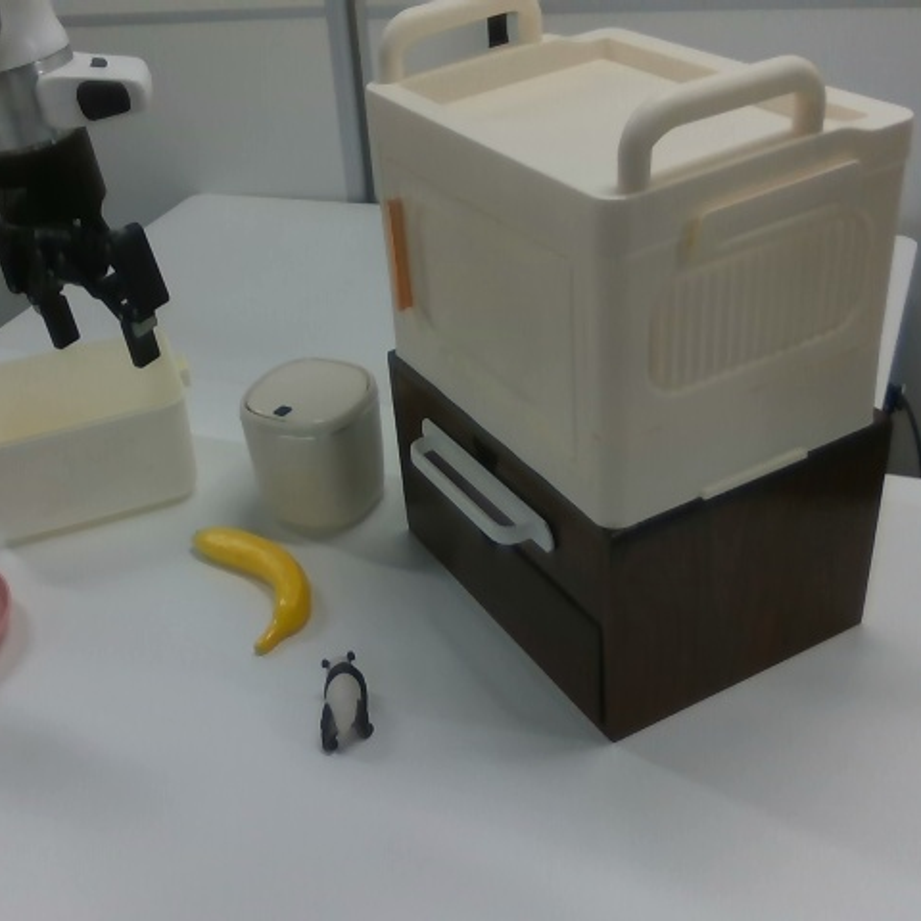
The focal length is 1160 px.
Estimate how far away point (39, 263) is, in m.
0.823
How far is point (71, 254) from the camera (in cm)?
80.2
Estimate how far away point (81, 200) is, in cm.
77.9
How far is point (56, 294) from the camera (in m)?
0.878
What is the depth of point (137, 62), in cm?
77.0
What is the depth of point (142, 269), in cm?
78.7
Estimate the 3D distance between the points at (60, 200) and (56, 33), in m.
0.104
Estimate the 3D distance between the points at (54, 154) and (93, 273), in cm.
8.7
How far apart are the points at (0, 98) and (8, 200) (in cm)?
7.1
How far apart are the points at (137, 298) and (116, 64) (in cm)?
15.1
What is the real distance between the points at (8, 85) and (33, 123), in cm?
2.7
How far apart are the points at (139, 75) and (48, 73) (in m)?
0.056
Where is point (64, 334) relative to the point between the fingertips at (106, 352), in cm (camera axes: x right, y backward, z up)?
-3.6, -2.1, 1.5
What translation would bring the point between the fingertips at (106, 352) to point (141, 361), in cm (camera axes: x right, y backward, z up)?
3.2, 3.8, -1.0
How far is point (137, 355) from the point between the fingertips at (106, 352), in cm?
5.2
